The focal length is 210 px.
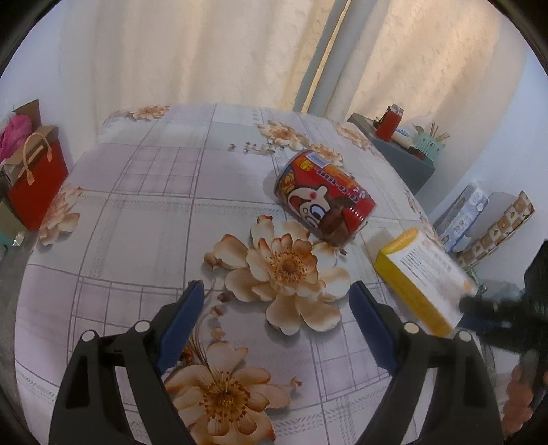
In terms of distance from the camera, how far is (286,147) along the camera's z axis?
32.3 centimetres

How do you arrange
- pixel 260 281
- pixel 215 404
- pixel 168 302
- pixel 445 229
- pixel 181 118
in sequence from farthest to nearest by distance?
pixel 445 229 → pixel 181 118 → pixel 260 281 → pixel 168 302 → pixel 215 404

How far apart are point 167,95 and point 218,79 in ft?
0.772

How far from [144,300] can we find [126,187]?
0.131 meters

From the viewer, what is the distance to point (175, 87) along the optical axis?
2.179 feet

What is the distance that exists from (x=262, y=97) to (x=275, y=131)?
568 millimetres

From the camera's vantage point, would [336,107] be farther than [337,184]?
Yes

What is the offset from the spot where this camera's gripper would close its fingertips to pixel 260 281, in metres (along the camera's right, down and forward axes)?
(-0.011, 0.008, 0.038)

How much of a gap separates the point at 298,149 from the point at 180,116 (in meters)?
0.220

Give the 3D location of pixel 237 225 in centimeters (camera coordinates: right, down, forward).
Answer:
(-3.5, -0.5, 19.8)

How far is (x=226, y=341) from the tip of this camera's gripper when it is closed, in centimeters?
5.6

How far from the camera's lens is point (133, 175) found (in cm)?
19.7

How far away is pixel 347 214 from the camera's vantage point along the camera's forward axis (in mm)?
175

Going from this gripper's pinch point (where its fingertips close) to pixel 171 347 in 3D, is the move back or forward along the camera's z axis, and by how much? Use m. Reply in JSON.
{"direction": "back", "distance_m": 0.065}

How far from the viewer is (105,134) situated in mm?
231

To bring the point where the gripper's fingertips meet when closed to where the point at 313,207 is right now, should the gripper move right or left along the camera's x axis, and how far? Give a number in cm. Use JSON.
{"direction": "right", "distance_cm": 3.6}

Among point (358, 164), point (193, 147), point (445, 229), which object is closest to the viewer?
point (193, 147)

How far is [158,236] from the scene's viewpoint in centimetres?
16.5

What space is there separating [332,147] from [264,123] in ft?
0.460

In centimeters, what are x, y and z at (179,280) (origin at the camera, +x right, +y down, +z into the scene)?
(-7.4, 3.9, 14.8)

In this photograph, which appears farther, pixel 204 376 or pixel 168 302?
pixel 168 302

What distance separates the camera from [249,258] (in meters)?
0.179

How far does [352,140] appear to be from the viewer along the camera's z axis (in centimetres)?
44.3

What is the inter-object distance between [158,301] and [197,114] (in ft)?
1.107

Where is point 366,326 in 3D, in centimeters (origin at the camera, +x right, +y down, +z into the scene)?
(4.2, 4.5, 8.3)

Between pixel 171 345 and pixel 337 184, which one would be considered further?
pixel 337 184

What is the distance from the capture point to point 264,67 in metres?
0.662
